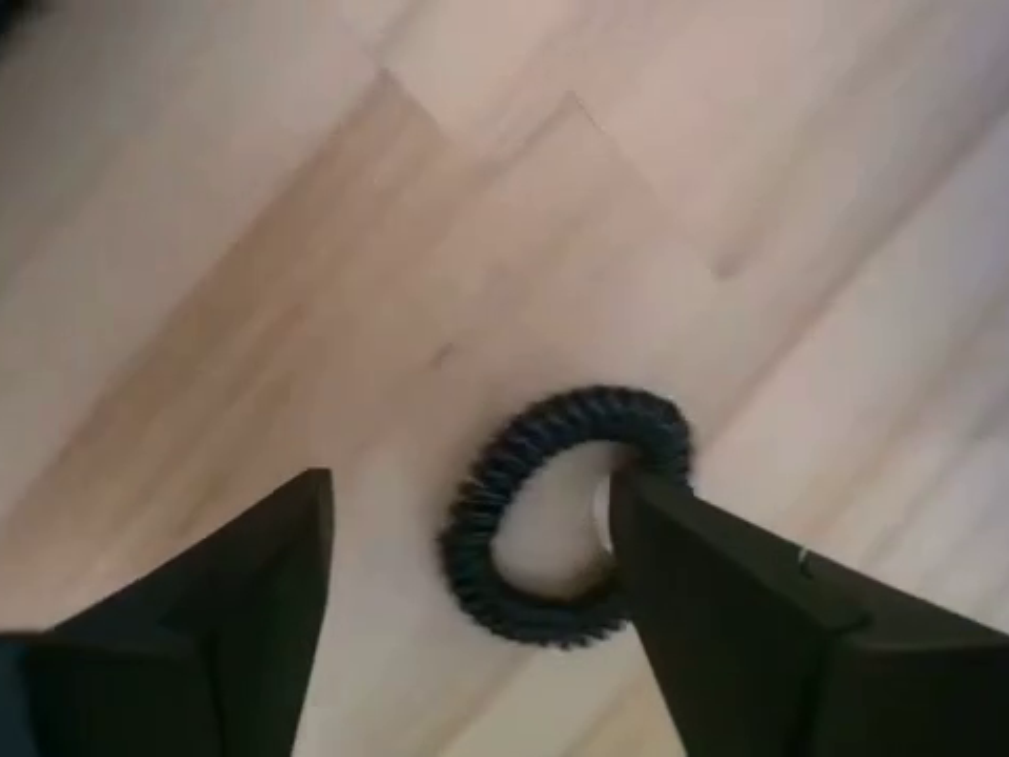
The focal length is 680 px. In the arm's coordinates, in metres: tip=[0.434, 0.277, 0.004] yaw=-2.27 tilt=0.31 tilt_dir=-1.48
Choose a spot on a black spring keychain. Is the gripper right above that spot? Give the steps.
Black spring keychain: at (598, 413)
Spot straight below the gripper: (472, 499)
Gap right in the picture ≈ 0.021 m
Gap up in the picture ≈ 0.014 m
Picture right, in the arm's axes = (cos(yaw), sin(yaw)) = (cos(-2.27), sin(-2.27)) = (-0.644, -0.765)
Picture up, in the arm's axes = (-sin(yaw), cos(yaw)) = (0.765, -0.644)
Move = gap right * picture right + gap up * picture up = 0.021 * (-0.644, -0.765) + 0.014 * (0.765, -0.644) = (-0.003, -0.025) m
New position = tip + move = (0.434, 0.277) + (-0.003, -0.025) = (0.431, 0.252) m
Length of the move = sqrt((-0.003)^2 + (-0.025)^2) = 0.025 m
Lined up (within 0.02 m)? 0.025 >= 0.02, so no
